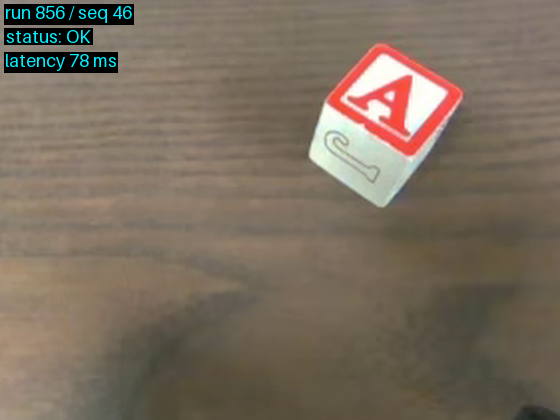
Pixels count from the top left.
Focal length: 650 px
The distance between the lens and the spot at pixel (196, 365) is 17.9 cm.
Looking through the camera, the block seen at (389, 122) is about 18.6 cm away.
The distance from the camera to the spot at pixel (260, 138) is 21.5 cm.
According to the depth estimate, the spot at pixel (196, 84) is 22.2 cm from the camera.
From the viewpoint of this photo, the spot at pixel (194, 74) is 22.4 cm away.
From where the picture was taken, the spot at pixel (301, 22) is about 24.0 cm away.
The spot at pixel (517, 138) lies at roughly 22.7 cm from the camera.
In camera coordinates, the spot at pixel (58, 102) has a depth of 21.2 cm.
